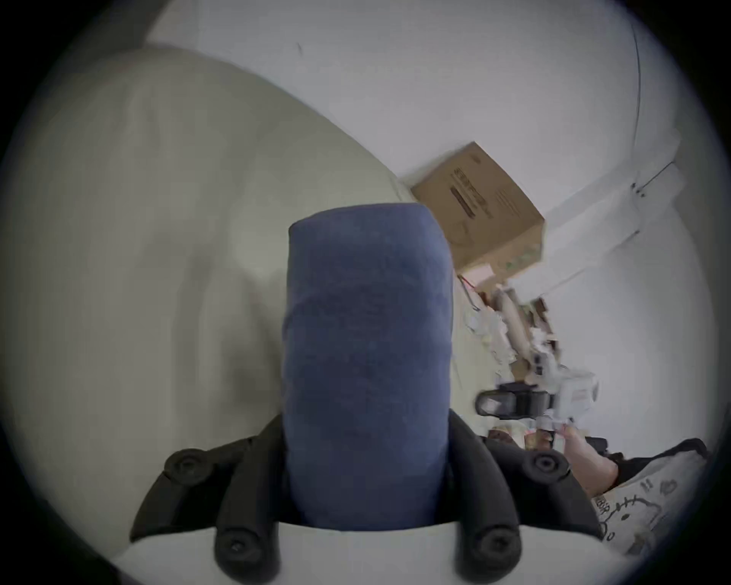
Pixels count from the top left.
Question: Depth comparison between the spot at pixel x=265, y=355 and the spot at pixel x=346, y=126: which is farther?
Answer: spot at pixel x=346, y=126

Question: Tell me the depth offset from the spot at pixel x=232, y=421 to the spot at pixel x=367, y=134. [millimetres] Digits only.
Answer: 703

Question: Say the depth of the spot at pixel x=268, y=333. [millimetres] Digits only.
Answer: 176

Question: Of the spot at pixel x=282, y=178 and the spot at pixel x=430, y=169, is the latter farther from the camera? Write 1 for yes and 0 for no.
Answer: 1

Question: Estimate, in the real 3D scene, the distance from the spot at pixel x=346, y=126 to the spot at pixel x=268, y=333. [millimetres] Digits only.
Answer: 963

